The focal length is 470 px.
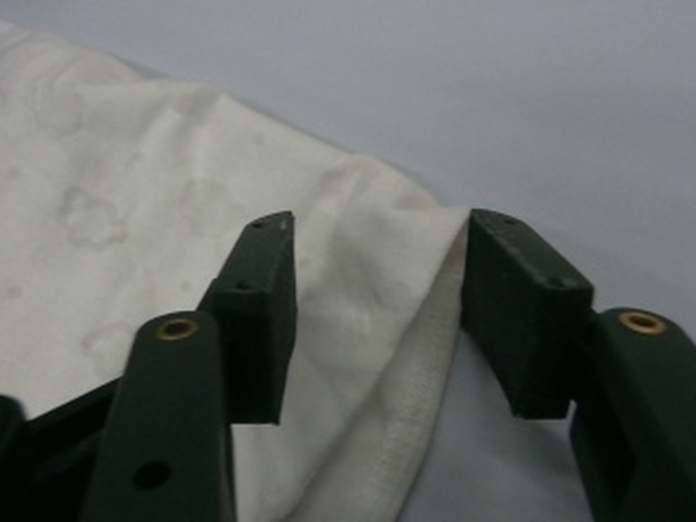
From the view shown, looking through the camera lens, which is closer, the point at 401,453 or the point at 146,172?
the point at 401,453

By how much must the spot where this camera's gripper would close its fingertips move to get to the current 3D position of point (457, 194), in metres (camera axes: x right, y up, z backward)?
(0.018, 0.022, -0.002)

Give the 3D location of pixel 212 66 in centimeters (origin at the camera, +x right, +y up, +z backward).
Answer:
(-4.4, 6.3, -15.2)

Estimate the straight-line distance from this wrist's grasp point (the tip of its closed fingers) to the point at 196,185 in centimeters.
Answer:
5.5

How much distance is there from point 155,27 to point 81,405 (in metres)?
0.154

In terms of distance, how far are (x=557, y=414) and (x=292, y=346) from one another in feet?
0.153

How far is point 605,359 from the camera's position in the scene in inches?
2.55

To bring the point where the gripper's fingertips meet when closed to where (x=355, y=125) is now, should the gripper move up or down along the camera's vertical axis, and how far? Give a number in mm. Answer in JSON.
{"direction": "up", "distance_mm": 44}

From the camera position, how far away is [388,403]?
8.7 centimetres

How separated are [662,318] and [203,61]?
0.146m

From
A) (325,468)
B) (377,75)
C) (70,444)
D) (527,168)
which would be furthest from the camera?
(377,75)

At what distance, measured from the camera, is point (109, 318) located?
10.5cm

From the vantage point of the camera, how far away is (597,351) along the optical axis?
0.068 metres

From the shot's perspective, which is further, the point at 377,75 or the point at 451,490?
the point at 377,75

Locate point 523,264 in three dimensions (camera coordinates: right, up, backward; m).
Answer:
(0.027, -0.001, -0.074)

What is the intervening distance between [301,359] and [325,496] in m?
0.024

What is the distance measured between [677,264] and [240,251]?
0.088m

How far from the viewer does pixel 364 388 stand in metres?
0.085

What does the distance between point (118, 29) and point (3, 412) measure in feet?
0.547

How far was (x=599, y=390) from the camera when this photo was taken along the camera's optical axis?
0.220ft

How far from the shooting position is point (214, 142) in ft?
0.419

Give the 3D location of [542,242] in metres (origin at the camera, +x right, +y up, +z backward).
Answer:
(0.034, 0.003, -0.081)

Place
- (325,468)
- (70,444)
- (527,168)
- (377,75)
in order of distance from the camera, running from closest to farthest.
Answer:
(70,444) → (325,468) → (527,168) → (377,75)

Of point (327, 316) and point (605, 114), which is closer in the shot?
point (327, 316)

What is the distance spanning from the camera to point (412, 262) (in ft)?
0.295

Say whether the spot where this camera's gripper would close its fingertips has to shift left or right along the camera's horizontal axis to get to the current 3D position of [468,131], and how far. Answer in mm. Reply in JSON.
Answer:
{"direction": "right", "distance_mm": 23}

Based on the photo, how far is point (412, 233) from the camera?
93 mm
